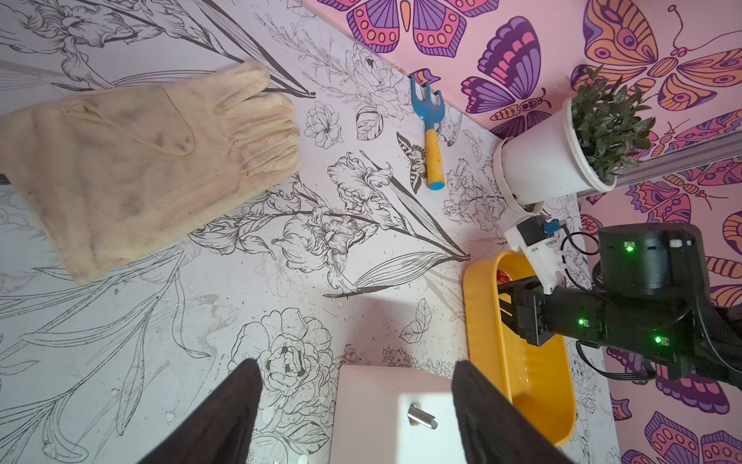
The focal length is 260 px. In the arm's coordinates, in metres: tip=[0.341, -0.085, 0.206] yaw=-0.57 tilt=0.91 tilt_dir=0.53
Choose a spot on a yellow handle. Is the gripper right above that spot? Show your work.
Yellow handle: pixel (436, 179)
Spot straight below the gripper: (258, 339)
Error right in the picture ≈ 0.236 m
Error up in the picture ≈ 0.210 m
Picture right, in the arm's axes = (cos(yaw), sin(yaw)) = (cos(-0.57), sin(-0.57)) = (0.842, -0.540)
Picture up, in the arm's axes = (-sin(yaw), cos(yaw)) = (0.540, 0.842)
Move = error right * picture right + error up * picture up = 0.236 * (0.842, -0.540) + 0.210 * (0.540, 0.842) = (0.312, 0.049) m
Target = tip + move = (0.341, -0.085) + (0.312, 0.049) = (0.653, -0.036) m
Distance to move = sqrt(0.312^2 + 0.049^2) = 0.316 m
Lined up (within 0.02 m)? 0.316 >= 0.02, so no
